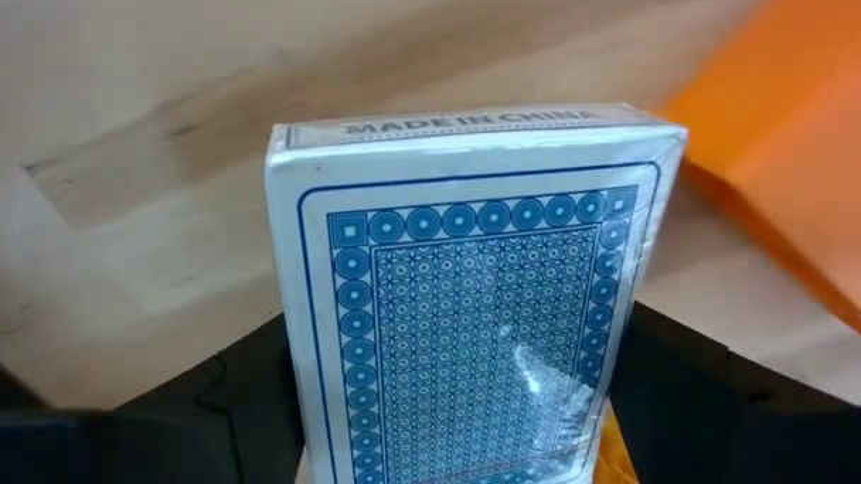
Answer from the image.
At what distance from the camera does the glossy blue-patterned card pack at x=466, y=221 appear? 6.9 cm.
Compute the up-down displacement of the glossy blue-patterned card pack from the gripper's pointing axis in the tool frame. 3.3 cm up.
